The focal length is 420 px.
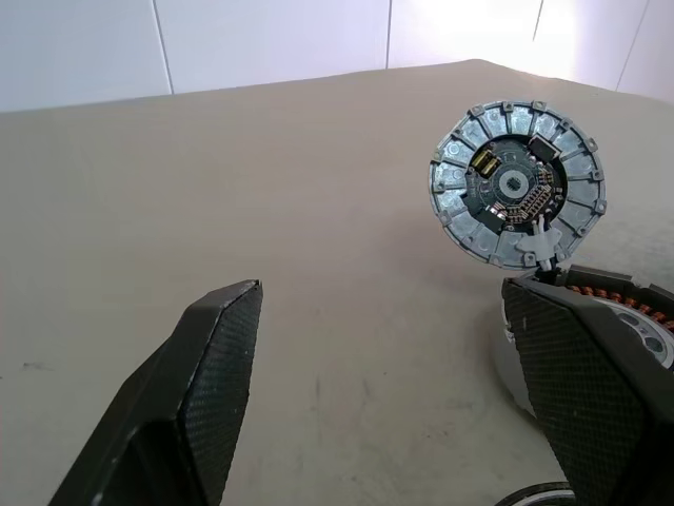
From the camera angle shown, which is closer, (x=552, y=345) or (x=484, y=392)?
(x=552, y=345)

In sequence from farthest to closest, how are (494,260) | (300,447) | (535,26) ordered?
1. (535,26)
2. (494,260)
3. (300,447)

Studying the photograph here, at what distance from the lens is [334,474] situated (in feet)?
0.496

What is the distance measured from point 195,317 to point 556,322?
69mm

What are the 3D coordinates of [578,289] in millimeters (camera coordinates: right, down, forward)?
(119, 17, 202)

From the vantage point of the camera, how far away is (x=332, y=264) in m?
0.260

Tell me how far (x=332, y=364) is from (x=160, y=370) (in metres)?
0.136

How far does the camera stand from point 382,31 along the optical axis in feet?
2.439

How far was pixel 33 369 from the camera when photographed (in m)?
0.190

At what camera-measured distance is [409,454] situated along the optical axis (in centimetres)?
15.9

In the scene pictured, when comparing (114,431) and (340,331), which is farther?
(340,331)

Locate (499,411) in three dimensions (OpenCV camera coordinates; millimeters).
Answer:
(69, 67, 174)

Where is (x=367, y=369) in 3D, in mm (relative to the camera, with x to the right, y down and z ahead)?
(14, 54, 192)

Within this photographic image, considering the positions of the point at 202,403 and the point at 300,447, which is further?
the point at 300,447

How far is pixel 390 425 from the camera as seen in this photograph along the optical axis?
0.169 m

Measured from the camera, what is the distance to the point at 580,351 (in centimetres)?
7.1

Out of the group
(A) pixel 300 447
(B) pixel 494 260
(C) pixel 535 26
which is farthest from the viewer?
(C) pixel 535 26

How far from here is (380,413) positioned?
0.173 meters

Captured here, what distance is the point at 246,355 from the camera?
9.1cm

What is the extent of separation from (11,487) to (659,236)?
400 millimetres

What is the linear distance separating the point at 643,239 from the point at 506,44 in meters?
0.726

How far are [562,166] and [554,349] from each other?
0.535 ft

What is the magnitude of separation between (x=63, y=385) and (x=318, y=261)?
146mm
